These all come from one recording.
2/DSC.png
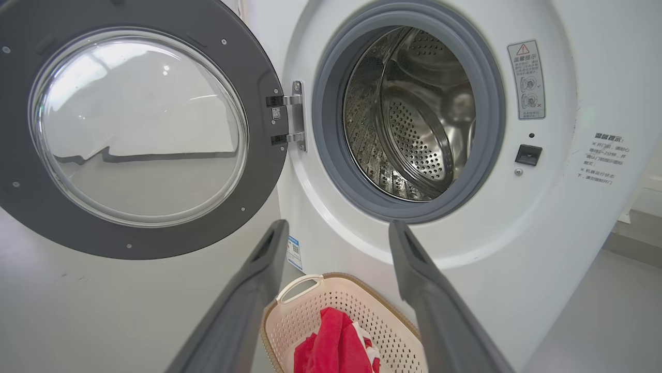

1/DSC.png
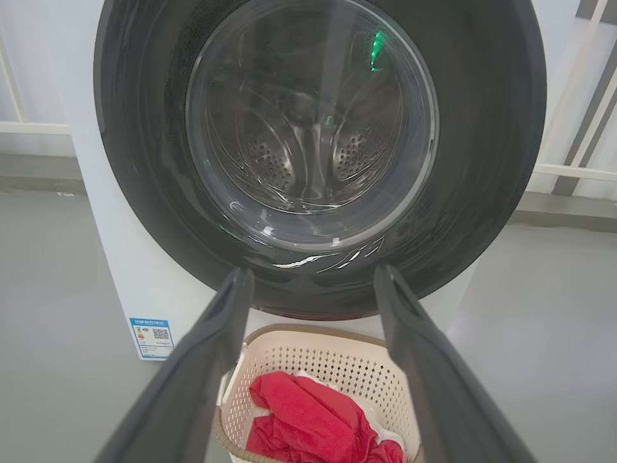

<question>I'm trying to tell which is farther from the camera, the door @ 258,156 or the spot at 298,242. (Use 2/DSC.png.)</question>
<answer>The spot at 298,242, I'd say.</answer>
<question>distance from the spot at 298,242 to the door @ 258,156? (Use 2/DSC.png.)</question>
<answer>Estimated: 0.278 m.</answer>
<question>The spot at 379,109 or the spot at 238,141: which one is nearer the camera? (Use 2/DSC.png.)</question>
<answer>The spot at 238,141, it seems.</answer>
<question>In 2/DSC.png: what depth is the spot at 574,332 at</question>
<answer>Its depth is about 0.538 m.</answer>
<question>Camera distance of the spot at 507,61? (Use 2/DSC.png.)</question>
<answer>It's roughly 0.269 m from the lens.</answer>
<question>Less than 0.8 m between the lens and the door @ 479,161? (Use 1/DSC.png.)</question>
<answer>yes</answer>
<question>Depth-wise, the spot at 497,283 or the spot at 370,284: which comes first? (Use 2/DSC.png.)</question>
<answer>I'd say the spot at 497,283.</answer>
